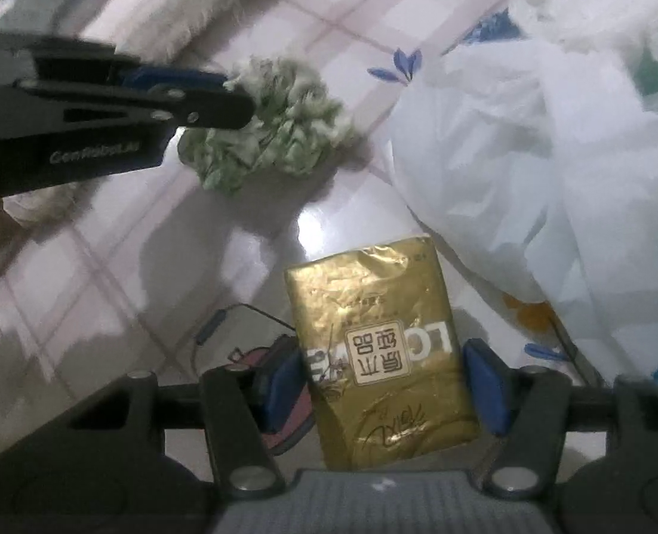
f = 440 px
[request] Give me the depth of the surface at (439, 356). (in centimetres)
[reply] Its depth is about 12.2 cm.
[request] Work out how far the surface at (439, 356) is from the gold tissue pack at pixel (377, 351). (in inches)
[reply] ~0.7 in
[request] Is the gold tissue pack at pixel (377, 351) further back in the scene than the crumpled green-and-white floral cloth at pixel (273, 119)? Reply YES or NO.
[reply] NO.
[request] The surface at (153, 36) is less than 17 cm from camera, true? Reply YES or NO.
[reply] NO.
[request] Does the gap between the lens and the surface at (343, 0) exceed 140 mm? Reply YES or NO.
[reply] YES.
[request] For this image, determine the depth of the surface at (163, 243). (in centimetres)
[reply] Maybe 25.0 cm.
